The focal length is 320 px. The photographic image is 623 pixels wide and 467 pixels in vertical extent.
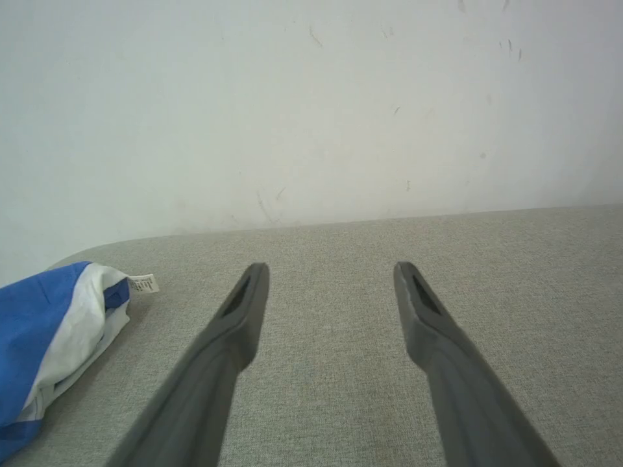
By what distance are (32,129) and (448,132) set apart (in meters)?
0.672

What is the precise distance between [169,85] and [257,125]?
0.450 ft

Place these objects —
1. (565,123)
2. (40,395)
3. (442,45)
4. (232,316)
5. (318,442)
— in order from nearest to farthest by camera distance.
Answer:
(232,316) < (318,442) < (40,395) < (442,45) < (565,123)

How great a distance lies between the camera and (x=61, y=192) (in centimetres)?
59.8

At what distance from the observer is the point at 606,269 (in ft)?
0.953

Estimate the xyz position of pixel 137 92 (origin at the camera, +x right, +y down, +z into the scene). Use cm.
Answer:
(-25.8, -21.1, 48.8)

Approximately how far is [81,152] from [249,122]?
0.289m

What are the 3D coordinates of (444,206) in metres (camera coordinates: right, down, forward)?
(0.252, -0.050, 0.583)

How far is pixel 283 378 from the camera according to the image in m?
0.245

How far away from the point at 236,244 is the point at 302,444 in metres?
0.274

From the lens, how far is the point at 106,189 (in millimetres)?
593

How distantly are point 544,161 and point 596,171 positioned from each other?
0.114 metres

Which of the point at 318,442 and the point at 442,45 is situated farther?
the point at 442,45

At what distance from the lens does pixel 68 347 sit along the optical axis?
10.41 inches

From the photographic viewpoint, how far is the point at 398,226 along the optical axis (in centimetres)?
41.8

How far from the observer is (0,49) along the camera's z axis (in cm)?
45.9

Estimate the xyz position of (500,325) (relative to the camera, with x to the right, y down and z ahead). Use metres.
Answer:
(0.156, 0.077, 0.251)

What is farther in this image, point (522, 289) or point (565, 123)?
point (565, 123)

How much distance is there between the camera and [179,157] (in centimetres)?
54.9

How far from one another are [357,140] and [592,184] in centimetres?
46.0

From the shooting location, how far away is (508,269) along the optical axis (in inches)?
12.13

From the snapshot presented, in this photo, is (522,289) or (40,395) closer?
(40,395)

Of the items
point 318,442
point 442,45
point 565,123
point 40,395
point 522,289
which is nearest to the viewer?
point 318,442
